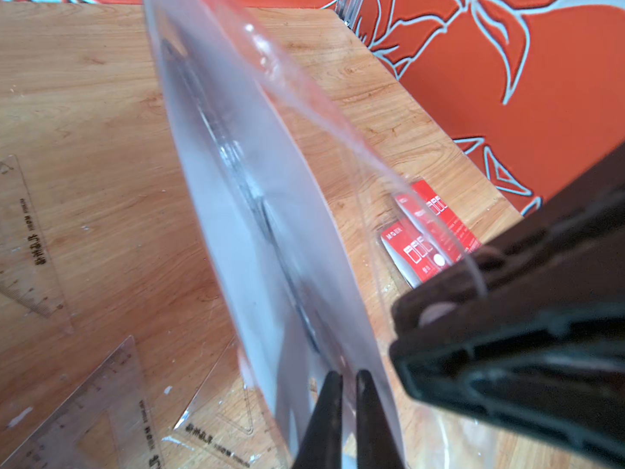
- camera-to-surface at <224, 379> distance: 21.3 cm.
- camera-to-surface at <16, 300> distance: 20.5 cm.
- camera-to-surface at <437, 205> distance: 35.4 cm.
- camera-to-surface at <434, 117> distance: 53.2 cm.
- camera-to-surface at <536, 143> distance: 41.9 cm.
